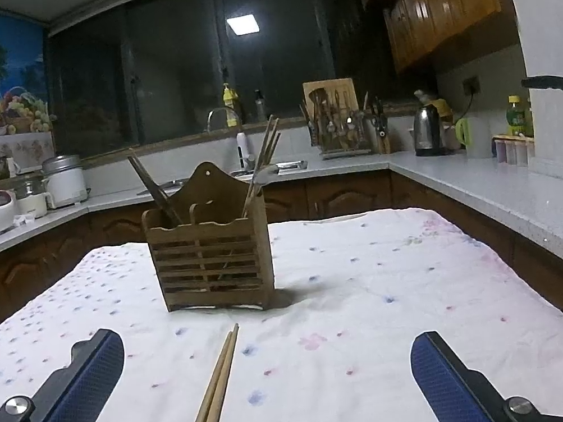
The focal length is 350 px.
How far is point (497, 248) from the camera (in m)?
0.46
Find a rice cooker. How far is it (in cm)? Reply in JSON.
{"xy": [65, 185], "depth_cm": 190.8}
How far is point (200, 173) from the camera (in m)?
0.42
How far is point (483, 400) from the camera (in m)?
0.06
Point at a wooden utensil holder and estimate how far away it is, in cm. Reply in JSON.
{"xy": [215, 258], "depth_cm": 38.0}
